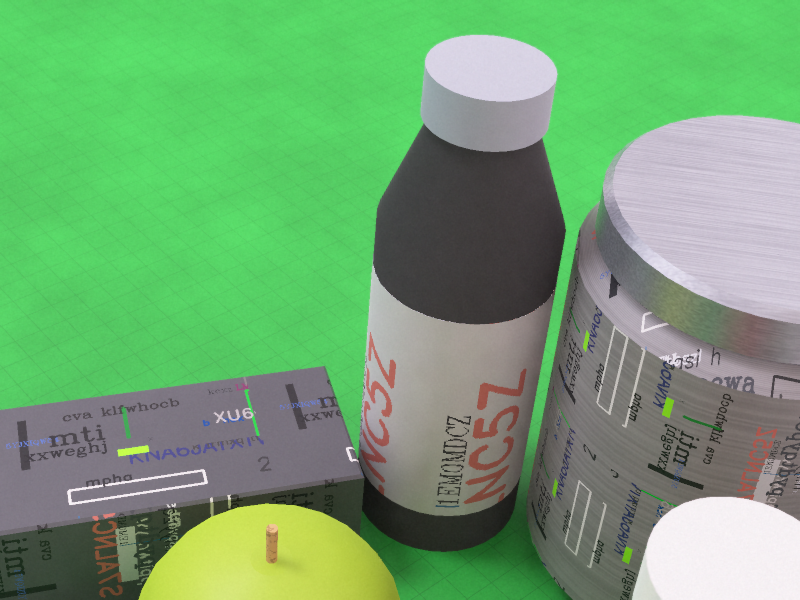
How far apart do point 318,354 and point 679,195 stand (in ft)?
0.522

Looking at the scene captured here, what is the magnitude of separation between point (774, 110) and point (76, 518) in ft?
1.216

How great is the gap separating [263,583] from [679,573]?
114mm

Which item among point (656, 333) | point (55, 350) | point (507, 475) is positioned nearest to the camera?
point (656, 333)

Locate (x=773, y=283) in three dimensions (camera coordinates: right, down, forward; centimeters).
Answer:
(8.0, -0.4, 28.5)

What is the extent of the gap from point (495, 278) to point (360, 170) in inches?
8.38

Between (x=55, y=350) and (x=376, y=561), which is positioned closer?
(x=376, y=561)

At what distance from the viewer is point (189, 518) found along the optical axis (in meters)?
0.337

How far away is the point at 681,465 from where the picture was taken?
1.006ft

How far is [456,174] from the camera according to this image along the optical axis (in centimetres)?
30.4

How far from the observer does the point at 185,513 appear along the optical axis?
0.335 m

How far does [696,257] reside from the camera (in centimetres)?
29.1

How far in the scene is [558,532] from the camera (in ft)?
1.152

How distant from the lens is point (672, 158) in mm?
321

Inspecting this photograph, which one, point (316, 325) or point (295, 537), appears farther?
point (316, 325)

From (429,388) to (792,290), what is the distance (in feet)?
0.310

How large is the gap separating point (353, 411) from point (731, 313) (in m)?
0.159

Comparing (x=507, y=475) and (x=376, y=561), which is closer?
(x=376, y=561)

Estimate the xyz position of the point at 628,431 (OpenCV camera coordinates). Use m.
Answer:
(0.053, 0.031, 0.312)

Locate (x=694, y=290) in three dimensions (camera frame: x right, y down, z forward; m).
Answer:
(0.063, -0.002, 0.284)

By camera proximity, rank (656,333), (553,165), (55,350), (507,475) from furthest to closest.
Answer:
(553,165), (55,350), (507,475), (656,333)

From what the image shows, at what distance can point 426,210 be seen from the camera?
0.310 m

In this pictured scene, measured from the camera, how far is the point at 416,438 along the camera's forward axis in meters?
0.347
